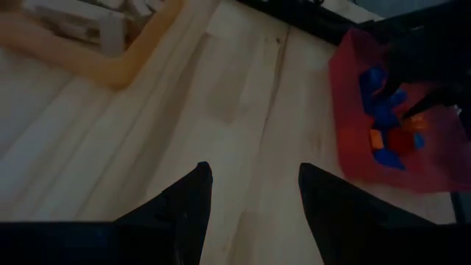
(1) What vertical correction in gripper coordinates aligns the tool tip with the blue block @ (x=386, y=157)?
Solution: Down: 9 cm
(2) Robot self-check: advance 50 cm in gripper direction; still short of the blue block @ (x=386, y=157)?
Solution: No
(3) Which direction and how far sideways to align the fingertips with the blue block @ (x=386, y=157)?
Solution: Right: 20 cm
